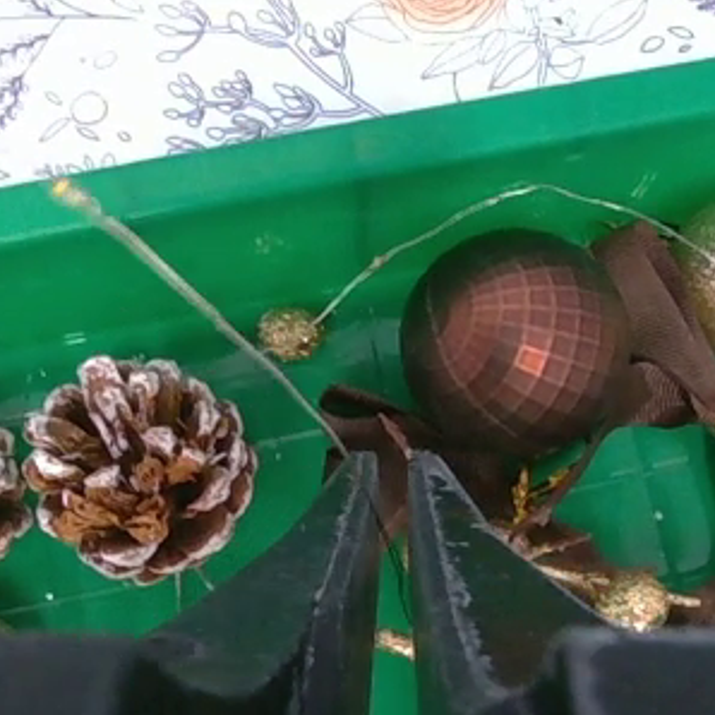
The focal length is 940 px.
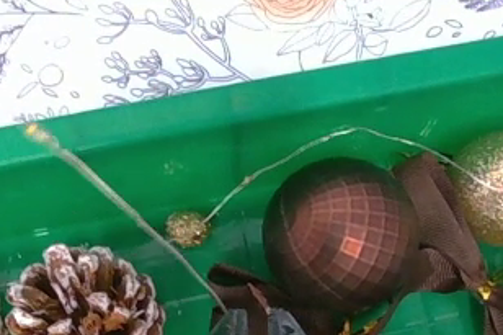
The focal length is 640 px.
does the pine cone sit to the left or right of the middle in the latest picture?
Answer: Left
